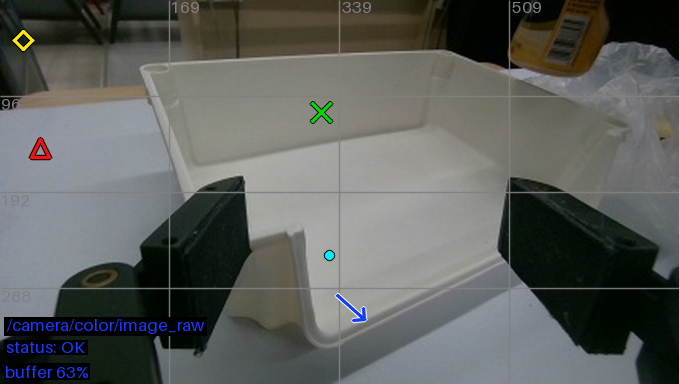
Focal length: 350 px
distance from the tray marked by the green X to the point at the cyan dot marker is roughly 5.9 in
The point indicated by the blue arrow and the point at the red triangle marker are 12.4 in apart.
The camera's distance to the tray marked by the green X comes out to 12.7 in.
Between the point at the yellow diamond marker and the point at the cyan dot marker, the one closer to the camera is the point at the cyan dot marker.
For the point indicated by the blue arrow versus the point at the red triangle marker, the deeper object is the point at the red triangle marker.
